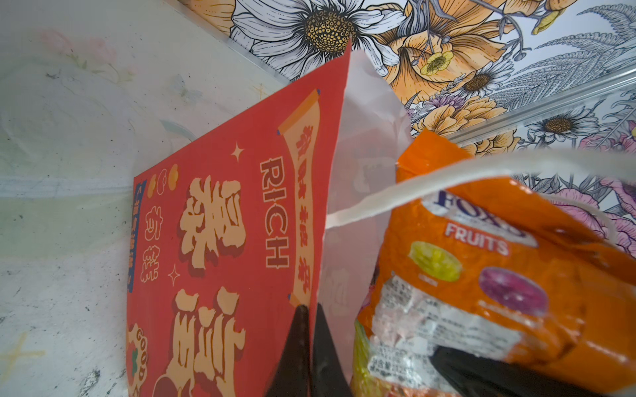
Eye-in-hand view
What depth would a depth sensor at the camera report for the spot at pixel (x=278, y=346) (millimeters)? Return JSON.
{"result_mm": 93}

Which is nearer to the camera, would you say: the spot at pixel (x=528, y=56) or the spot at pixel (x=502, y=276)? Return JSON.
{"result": "spot at pixel (x=502, y=276)"}

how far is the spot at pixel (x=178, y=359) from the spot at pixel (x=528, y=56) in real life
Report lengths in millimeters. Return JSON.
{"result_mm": 767}

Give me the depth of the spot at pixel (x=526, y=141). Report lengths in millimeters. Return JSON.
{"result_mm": 645}

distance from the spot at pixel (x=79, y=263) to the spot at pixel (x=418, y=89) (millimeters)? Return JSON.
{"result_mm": 688}

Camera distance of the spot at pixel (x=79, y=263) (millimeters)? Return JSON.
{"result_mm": 218}

